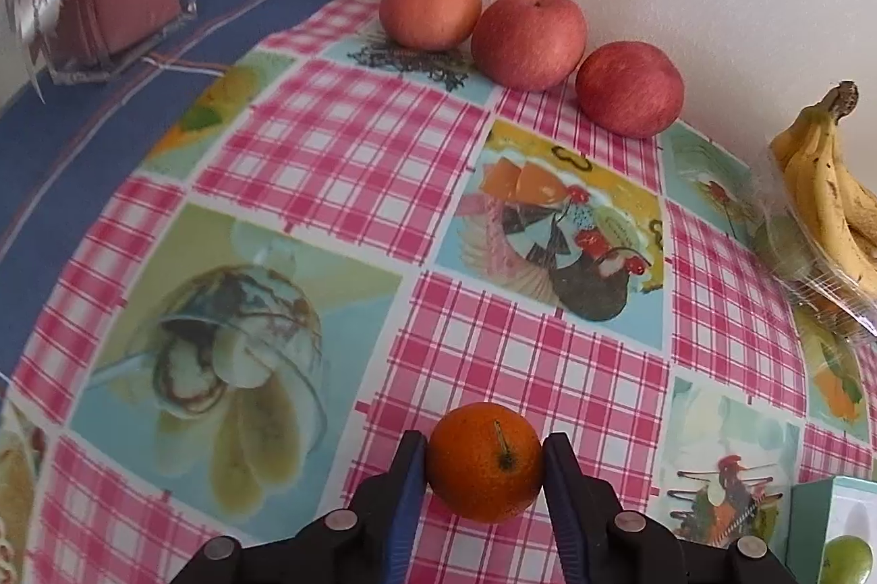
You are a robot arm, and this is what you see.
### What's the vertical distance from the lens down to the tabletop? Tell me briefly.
The camera is 5.8 inches above the tabletop.

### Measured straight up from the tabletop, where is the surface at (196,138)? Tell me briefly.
Measured up from the tabletop, the surface at (196,138) is at 0.0 inches.

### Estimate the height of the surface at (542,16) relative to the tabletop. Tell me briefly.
Measured up from the tabletop, the surface at (542,16) is at 1.9 inches.

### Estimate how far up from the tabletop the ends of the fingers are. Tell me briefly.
The tool tip's height over the tabletop is 0.7 inches.

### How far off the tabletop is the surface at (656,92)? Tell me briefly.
Relative to the tabletop, the height of the surface at (656,92) is 1.5 inches.

